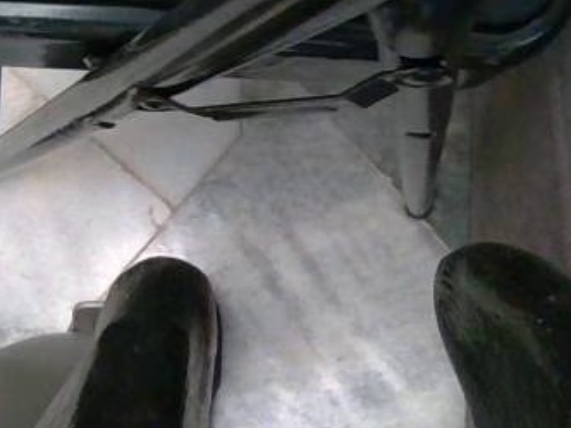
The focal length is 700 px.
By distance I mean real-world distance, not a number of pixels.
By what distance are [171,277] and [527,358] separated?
0.144 ft

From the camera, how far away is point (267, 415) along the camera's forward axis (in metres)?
0.619

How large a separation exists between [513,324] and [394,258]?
1.821 ft

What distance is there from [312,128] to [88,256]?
233 millimetres

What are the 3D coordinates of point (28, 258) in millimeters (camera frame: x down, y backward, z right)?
(40, -608, -231)

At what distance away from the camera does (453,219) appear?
0.642m

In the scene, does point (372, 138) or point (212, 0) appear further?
point (372, 138)

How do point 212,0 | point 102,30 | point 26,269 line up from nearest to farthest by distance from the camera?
1. point 212,0
2. point 102,30
3. point 26,269

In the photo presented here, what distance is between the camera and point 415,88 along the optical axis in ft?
0.675

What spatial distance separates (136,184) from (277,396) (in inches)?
9.04

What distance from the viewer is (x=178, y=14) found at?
170mm

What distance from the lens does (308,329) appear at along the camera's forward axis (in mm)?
624

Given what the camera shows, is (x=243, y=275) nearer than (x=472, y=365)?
No

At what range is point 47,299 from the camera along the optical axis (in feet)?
1.996

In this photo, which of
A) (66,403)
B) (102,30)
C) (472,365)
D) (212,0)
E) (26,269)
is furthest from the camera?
(26,269)

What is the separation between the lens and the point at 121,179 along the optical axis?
0.622 m

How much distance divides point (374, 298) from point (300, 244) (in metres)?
0.082

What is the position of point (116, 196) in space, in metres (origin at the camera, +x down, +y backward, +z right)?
(-0.015, -0.620, -0.154)

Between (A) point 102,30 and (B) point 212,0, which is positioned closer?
(B) point 212,0

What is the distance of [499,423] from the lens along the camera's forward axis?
0.085 m

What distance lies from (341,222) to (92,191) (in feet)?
0.744

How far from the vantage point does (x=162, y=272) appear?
0.299 feet

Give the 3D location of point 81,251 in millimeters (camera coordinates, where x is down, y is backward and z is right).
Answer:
(34, -614, -184)
